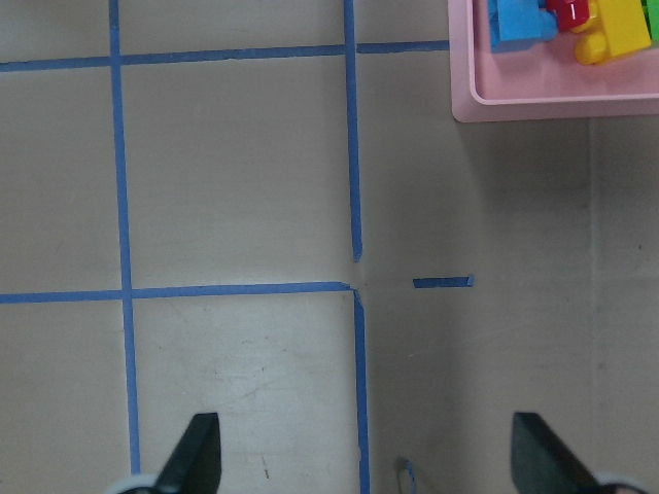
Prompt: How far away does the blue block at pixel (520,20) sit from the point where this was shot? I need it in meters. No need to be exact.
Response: around 0.44 m

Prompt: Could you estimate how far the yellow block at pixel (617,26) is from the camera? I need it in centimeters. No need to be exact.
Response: around 44 cm

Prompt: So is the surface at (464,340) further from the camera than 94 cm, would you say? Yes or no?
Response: no

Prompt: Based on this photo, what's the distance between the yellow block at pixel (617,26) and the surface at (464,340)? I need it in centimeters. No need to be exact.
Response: around 33 cm

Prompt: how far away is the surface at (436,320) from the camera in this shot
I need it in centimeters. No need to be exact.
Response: around 49 cm

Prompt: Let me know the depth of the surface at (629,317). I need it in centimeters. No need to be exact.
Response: around 48 cm

